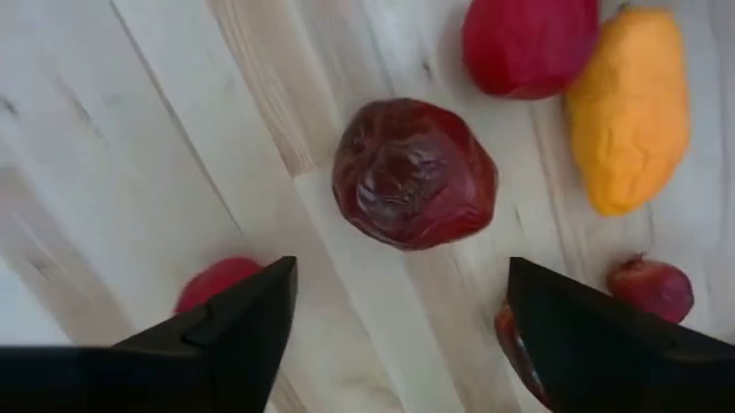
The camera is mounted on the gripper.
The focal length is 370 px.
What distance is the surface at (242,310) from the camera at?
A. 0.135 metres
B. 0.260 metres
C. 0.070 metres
C
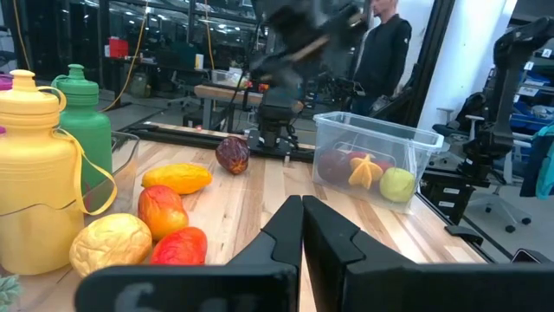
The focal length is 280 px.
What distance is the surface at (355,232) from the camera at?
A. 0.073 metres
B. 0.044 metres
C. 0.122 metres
A
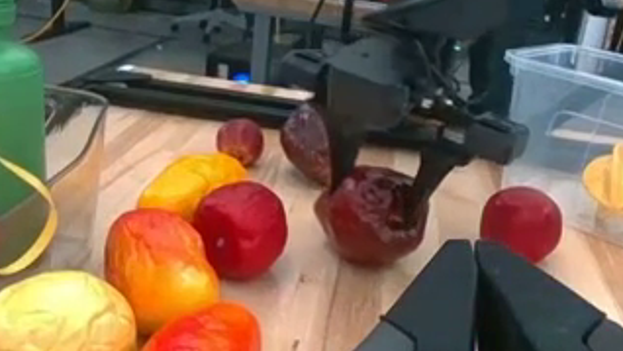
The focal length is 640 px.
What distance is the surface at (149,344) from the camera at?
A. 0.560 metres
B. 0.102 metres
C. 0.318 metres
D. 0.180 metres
C
